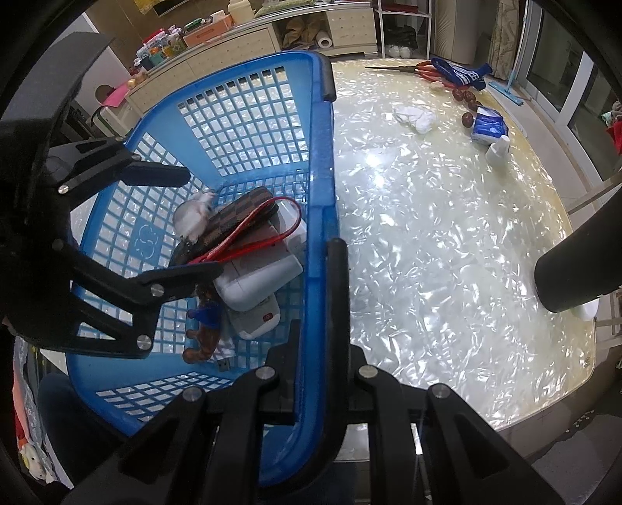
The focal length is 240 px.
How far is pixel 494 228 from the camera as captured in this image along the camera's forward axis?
0.19 m

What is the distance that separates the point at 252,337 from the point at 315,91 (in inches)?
6.99

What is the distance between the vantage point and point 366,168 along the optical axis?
0.24 metres

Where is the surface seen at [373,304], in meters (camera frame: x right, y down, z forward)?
(0.051, 0.034, 0.195)

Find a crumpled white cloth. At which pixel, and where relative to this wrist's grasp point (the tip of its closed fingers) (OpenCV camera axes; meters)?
[415,116], offset (0.131, -0.226, 0.112)

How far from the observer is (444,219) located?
0.20m

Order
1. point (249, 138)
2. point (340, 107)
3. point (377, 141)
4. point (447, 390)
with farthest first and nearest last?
point (340, 107), point (377, 141), point (249, 138), point (447, 390)

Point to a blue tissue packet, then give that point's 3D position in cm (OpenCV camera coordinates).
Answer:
(487, 124), at (22.6, -18.2, 20.5)

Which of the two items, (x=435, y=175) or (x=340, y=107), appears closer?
(x=435, y=175)

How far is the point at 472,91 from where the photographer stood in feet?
0.85

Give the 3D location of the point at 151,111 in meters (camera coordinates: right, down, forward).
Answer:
(-0.158, -0.150, 0.157)

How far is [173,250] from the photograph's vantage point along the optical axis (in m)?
0.20

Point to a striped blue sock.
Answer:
[460, 76]

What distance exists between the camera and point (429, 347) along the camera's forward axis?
174 millimetres

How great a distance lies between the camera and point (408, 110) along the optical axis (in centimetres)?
25.0

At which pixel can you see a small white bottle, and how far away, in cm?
(497, 150), 19.4 cm

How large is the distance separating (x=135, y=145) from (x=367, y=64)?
1.346 feet

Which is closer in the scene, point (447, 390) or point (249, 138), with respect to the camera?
point (447, 390)

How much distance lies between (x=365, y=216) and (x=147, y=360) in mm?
237

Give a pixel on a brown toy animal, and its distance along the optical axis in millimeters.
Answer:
(203, 340), 179 millimeters

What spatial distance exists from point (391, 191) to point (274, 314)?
0.16 metres

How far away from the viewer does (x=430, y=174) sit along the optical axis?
223mm
